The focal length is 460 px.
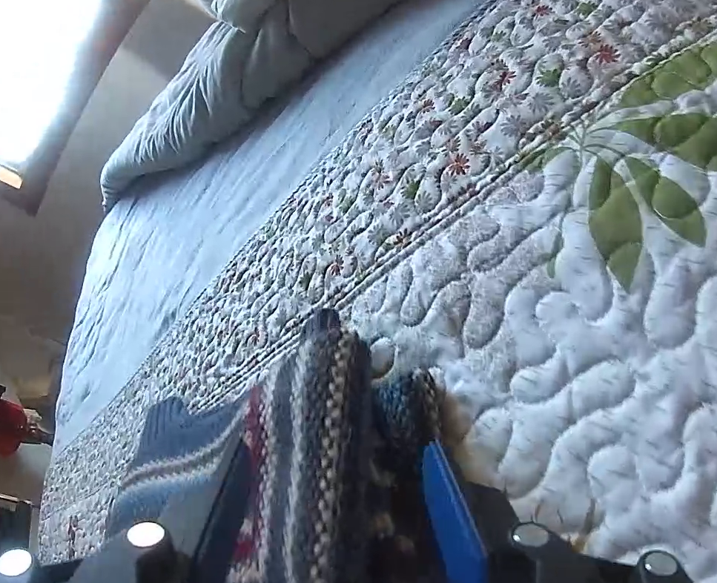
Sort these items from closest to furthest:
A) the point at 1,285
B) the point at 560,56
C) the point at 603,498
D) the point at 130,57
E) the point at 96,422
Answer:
the point at 603,498 < the point at 560,56 < the point at 96,422 < the point at 130,57 < the point at 1,285

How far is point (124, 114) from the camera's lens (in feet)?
5.338

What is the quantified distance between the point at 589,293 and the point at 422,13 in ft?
1.063

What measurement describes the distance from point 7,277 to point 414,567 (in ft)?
9.287

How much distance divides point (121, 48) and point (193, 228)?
1.329 m

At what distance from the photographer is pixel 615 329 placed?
0.140 meters

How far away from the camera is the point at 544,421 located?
14.7 centimetres

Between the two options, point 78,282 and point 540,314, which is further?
point 78,282

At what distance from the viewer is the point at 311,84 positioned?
0.509 metres

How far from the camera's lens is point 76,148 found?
168.6 cm

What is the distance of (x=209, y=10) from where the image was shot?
31.15 inches

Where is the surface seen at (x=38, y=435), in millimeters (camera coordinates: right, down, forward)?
(-1708, 723, 1898)

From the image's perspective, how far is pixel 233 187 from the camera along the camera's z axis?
59.4cm

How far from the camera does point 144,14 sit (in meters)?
1.341

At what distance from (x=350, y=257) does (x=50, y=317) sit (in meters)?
2.840

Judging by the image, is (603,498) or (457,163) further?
(457,163)

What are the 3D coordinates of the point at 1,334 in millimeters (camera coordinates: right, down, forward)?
(-2194, 205, 2171)

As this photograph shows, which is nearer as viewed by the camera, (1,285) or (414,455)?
(414,455)

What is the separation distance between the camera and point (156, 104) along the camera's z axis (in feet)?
3.252

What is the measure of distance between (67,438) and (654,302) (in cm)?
104.0

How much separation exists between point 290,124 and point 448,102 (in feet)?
0.985

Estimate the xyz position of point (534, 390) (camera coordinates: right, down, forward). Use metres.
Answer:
(0.065, 0.035, 0.155)

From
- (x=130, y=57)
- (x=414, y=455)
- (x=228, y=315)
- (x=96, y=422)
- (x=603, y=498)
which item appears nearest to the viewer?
(x=603, y=498)
